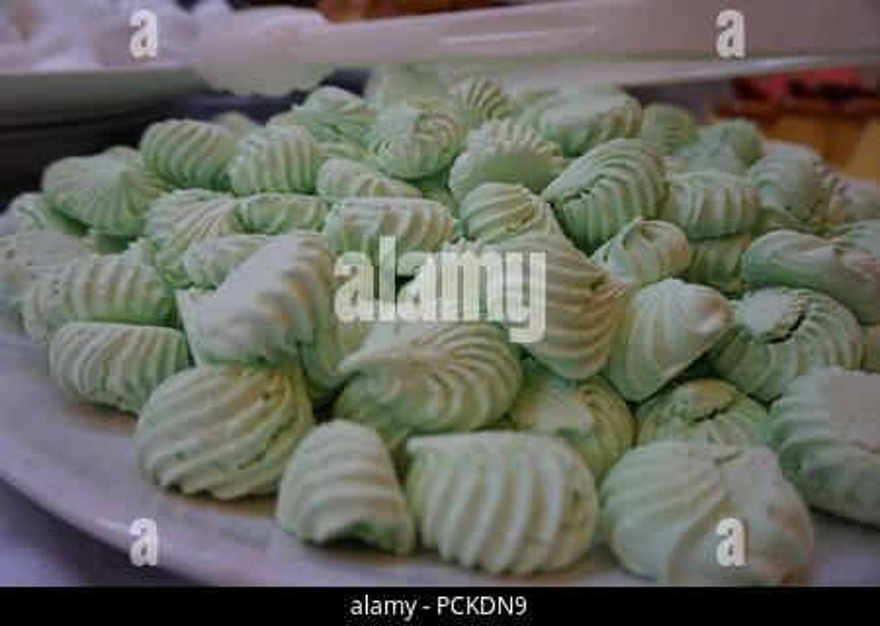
Q: Estimate the real-world distance between the swirled meringue cookie at x=699, y=511 and point x=431, y=296. Give it in mm.
A: 78 millimetres
Q: Please report the distance between the lens and the swirled meringue cookie at x=699, y=511. Give it in mm.
A: 260 millimetres
Q: What is the depth value of point x=775, y=513? Give it in mm.
A: 258 millimetres
